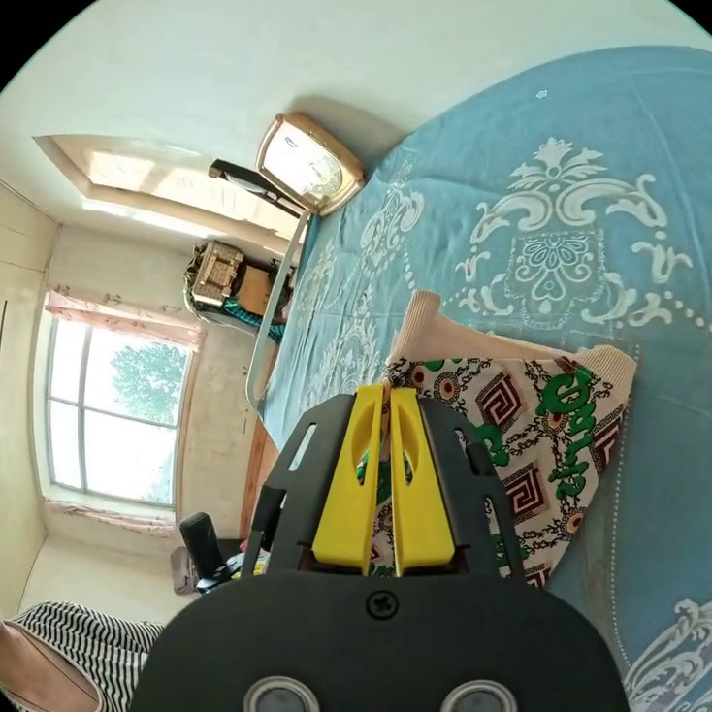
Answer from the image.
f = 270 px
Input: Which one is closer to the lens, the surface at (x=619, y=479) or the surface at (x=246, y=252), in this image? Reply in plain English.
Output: The surface at (x=619, y=479) sits closer.
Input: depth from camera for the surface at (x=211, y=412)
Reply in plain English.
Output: 3.860 m, roughly.
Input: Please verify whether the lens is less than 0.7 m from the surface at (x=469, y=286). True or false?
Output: True
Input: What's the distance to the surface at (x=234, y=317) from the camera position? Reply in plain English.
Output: Roughly 3.201 m from the viewpoint.
